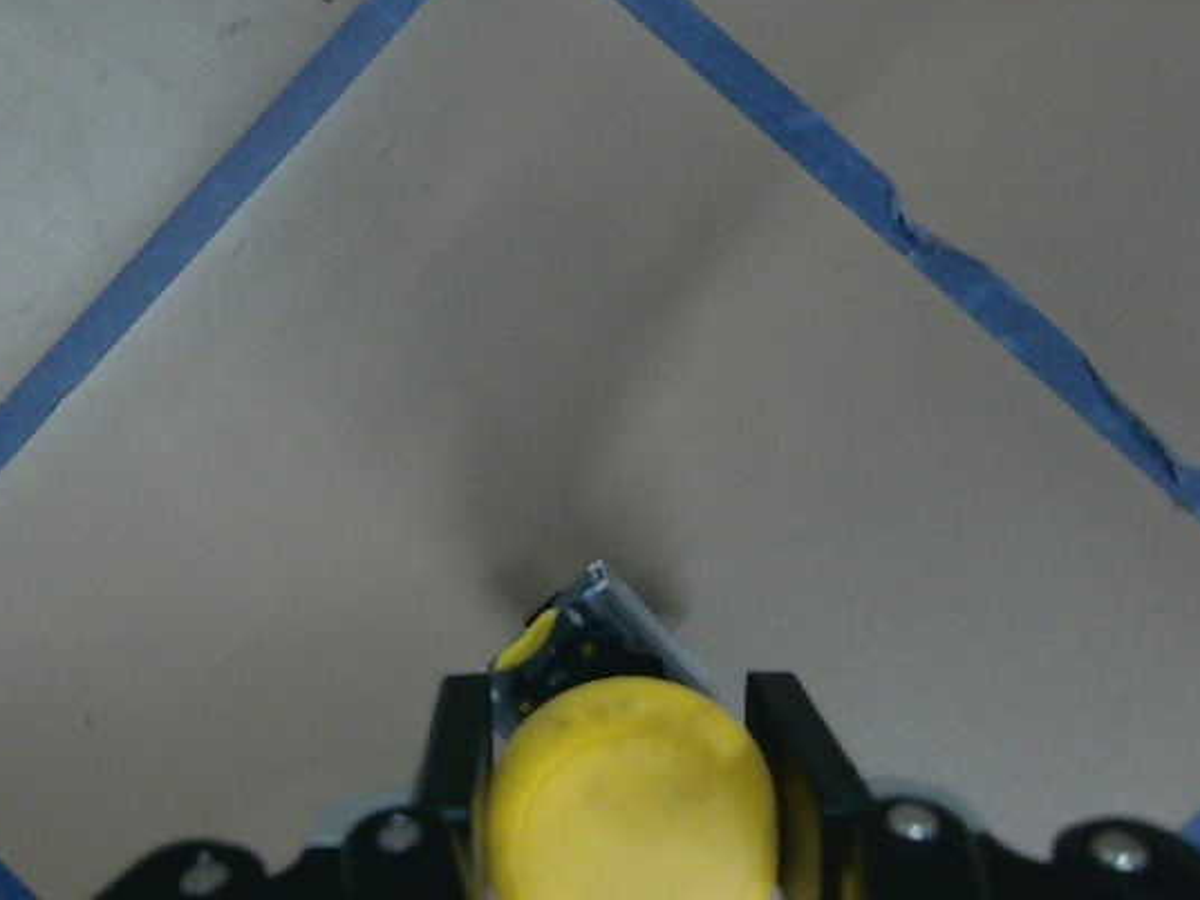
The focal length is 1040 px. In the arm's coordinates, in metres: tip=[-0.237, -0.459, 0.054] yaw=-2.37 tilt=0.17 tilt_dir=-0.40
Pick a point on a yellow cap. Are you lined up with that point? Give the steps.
Yellow cap: pixel (627, 800)
Where the gripper would land: (618, 737)
Error right in the picture: about 0.001 m
Error up in the picture: about -0.001 m
Picture right, in the arm's axes = (cos(yaw), sin(yaw)) = (cos(-2.37), sin(-2.37)) = (-0.717, -0.697)
Picture up, in the arm's axes = (-sin(yaw), cos(yaw)) = (0.697, -0.717)
Move = error right * picture right + error up * picture up = 0.001 * (-0.717, -0.697) + (-0.001) * (0.697, -0.717) = (-0.001, 0.000) m
Goal = tip + move = (-0.237, -0.459) + (-0.001, 0.000) = (-0.238, -0.459) m
Distance to move = sqrt((-0.001)^2 + 0.000^2) = 0.001 m
Lined up (within 0.02 m)? 0.001 < 0.02, so yes
